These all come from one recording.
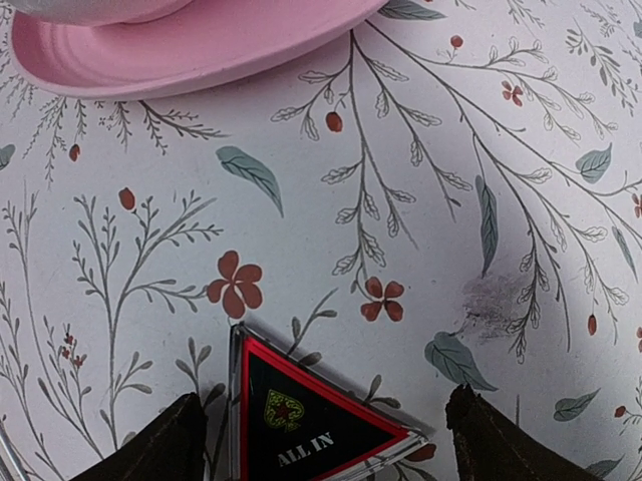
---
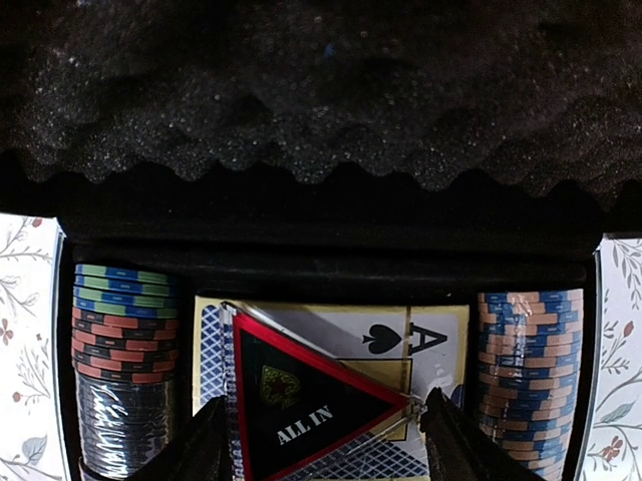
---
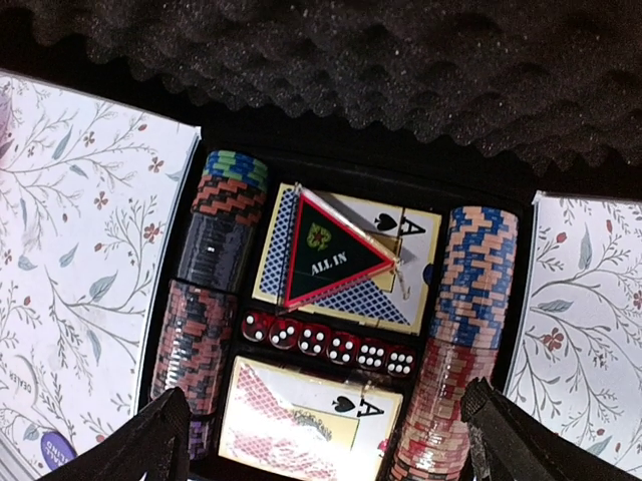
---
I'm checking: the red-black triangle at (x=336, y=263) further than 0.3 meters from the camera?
no
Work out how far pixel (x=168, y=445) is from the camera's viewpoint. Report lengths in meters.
0.079
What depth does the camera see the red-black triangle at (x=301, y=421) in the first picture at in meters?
0.091
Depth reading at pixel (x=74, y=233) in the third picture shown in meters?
0.221
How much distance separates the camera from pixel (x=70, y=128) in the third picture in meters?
0.240
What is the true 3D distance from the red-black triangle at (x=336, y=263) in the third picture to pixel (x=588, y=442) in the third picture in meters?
0.231
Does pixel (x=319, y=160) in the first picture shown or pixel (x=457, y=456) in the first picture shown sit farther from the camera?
pixel (x=319, y=160) in the first picture shown
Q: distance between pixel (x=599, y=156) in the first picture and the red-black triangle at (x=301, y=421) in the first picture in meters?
0.165
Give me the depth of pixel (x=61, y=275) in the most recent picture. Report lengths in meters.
0.216
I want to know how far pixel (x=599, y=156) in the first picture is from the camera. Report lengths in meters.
0.119
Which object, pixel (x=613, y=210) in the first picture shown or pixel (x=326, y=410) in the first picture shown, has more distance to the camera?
pixel (x=613, y=210) in the first picture shown
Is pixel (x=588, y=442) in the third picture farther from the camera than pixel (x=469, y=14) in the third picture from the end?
yes
